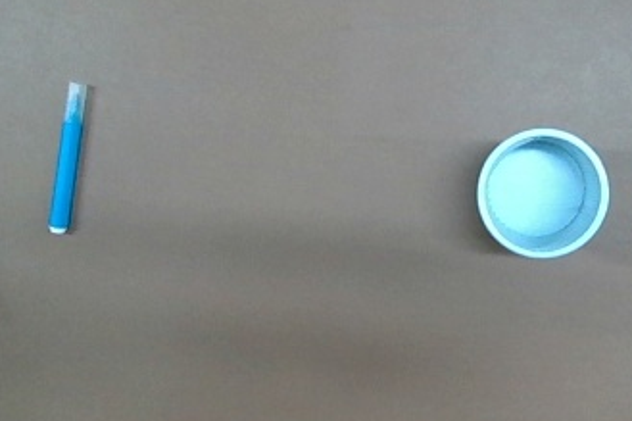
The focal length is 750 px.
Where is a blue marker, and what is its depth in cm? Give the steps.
Location: (75, 108)
Opposite edges: (58, 234), (78, 83)
Size in pixels = sqrt((78 - 58)^2 + (234 - 83)^2) = 152 px
Physical size: about 13.2 cm
Depth = focal length * physical size / size in pixels = 750 * 13.2 / 152 = 65.1 cm
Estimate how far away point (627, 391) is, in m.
0.621
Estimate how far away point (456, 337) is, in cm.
63.1
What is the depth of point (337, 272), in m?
0.634
